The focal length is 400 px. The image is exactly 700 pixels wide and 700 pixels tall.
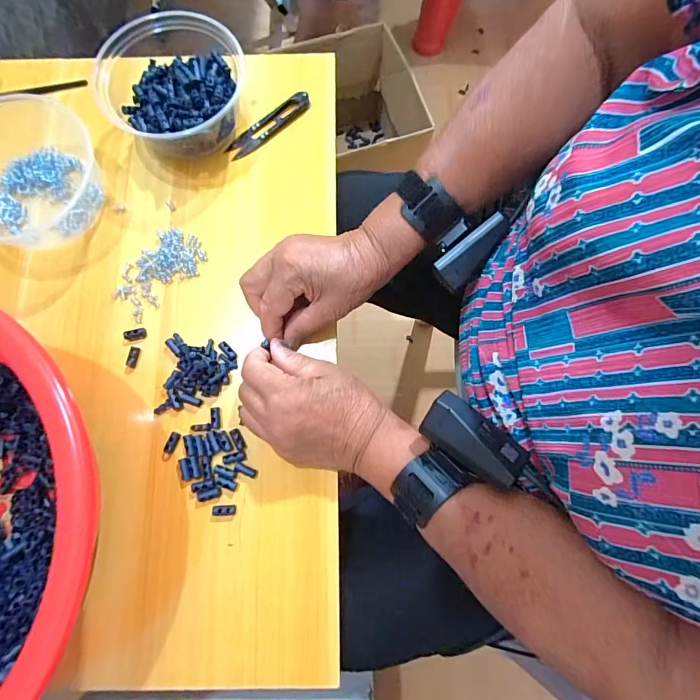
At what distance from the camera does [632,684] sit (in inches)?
7.62

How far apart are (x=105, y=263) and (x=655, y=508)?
0.452 meters

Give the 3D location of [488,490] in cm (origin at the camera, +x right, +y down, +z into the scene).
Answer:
(9.3, 9.5, 27.2)

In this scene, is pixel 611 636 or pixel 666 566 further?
pixel 611 636

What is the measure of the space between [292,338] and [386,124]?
2.583 feet

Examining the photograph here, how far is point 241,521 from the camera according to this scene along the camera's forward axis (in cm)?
34.1

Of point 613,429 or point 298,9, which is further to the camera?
point 298,9

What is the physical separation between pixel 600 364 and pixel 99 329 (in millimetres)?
402

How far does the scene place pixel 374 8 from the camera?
107.7 cm

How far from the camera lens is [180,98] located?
1.216ft

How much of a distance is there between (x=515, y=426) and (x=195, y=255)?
0.320 m

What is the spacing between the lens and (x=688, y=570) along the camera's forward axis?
0.557 ft

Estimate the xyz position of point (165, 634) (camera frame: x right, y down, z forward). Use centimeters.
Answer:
(-14.7, 22.8, 32.3)

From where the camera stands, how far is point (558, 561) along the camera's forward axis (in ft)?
0.764

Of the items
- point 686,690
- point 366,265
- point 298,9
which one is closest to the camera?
point 686,690

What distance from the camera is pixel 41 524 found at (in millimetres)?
327

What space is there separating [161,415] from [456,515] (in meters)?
0.259

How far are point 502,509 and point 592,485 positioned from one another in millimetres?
70

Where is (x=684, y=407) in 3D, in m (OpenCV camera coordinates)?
(0.143, 0.025, 0.172)

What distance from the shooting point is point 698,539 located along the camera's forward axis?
16.3 cm

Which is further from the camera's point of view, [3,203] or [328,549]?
[3,203]

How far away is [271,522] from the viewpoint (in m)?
0.342

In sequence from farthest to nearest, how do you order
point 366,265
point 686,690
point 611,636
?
point 366,265, point 611,636, point 686,690
